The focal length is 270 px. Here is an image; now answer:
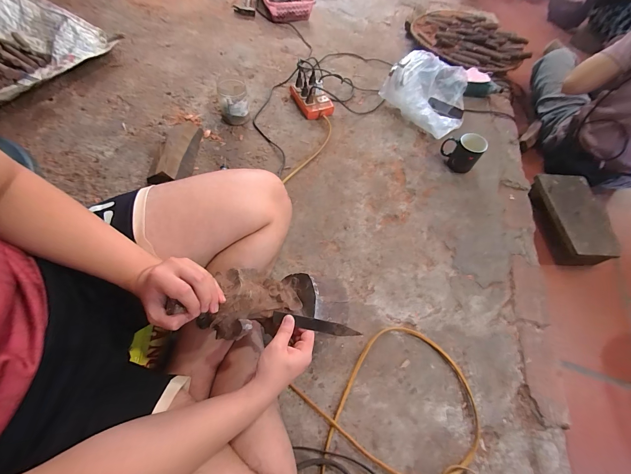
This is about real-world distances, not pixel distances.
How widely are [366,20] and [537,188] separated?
3.553 ft

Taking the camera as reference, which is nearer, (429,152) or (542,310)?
(542,310)

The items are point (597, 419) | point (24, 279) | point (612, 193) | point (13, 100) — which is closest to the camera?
point (24, 279)

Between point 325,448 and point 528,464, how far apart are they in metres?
0.397

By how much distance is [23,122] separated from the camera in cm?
75.8

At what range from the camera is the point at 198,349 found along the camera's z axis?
0.488 metres

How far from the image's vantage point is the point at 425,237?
2.510ft

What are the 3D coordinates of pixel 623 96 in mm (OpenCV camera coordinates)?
(860, -392, 759)

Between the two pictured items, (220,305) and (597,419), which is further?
(597,419)

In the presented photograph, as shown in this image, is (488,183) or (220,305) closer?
(220,305)

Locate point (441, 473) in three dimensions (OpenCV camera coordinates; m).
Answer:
(0.234, 0.441, 0.507)

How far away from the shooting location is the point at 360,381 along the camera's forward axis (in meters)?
0.583

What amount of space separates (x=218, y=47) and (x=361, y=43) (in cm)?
60.8

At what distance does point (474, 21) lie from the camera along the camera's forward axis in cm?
120.5

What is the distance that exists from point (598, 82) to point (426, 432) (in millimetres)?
1066

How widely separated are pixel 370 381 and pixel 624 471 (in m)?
0.577

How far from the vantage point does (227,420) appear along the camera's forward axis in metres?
0.351

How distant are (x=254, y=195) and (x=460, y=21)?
55.13 inches

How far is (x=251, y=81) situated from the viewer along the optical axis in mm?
1004

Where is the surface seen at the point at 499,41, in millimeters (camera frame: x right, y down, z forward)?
(758, -804, 1121)

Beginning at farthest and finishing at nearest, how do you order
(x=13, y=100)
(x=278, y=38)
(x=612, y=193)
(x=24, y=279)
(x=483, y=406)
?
(x=278, y=38) > (x=612, y=193) > (x=13, y=100) > (x=483, y=406) > (x=24, y=279)

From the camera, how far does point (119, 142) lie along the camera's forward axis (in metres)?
0.793

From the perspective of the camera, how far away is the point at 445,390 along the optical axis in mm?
579
